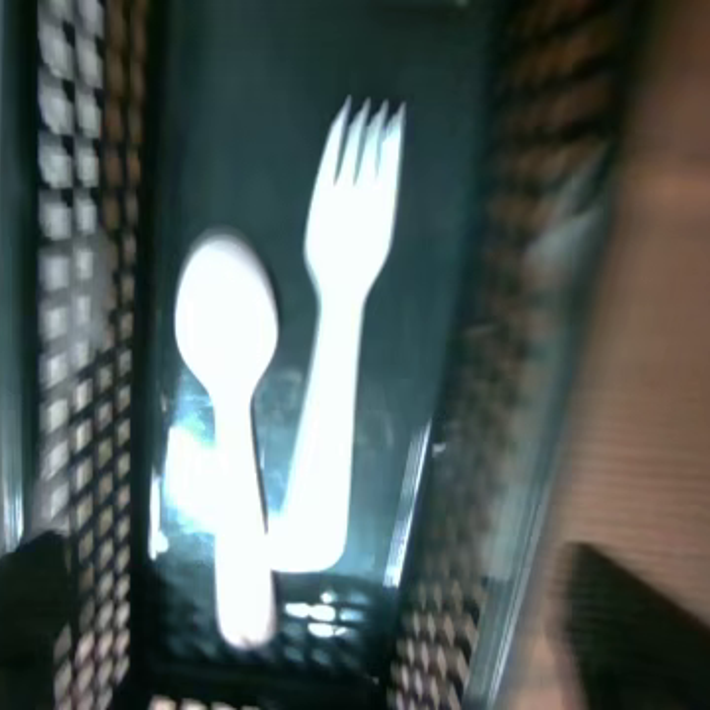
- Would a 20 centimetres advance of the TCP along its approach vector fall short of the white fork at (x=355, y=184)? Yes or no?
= No
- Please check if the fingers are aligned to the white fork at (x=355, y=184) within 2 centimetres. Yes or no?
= No
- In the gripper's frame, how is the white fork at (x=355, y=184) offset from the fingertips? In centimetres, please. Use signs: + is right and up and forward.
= (1.3, 3.5, 13.7)
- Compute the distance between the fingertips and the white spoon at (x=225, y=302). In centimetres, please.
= 13.3
